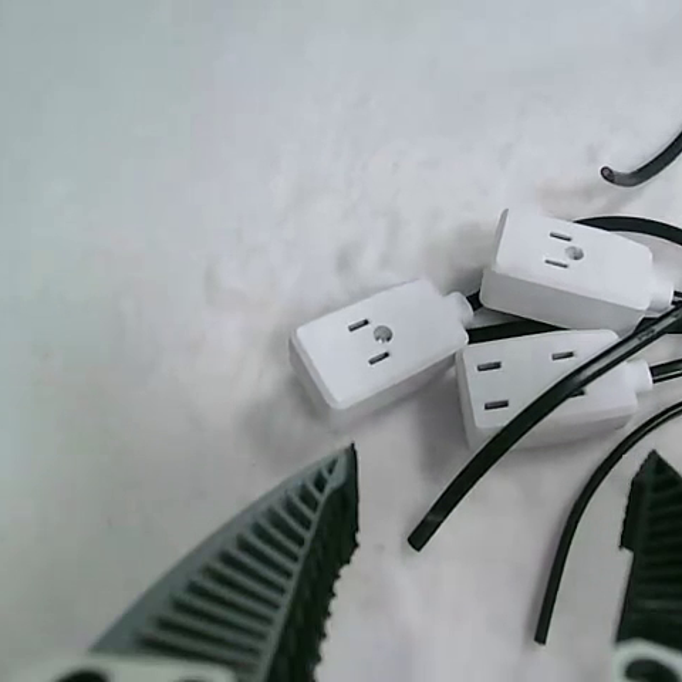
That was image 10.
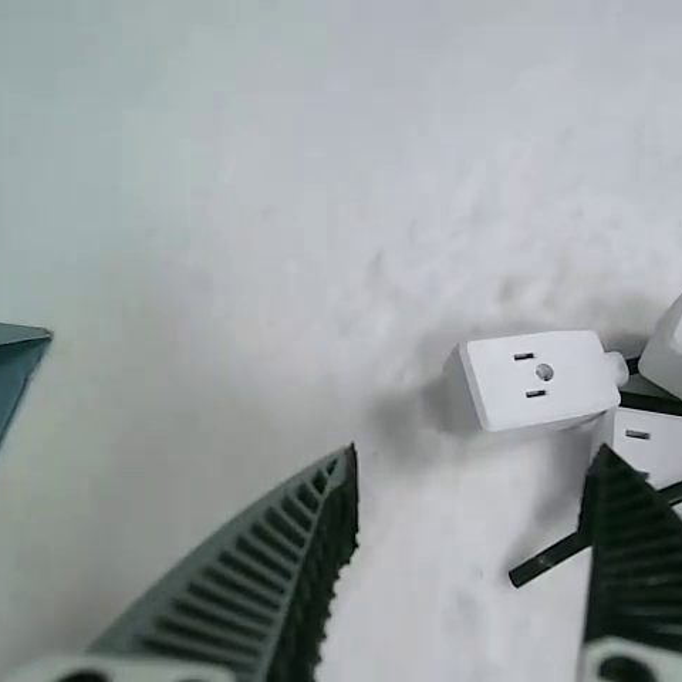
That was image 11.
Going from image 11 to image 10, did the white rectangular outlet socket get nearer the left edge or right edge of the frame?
left edge

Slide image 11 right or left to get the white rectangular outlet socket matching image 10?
left

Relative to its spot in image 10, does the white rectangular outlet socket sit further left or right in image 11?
right

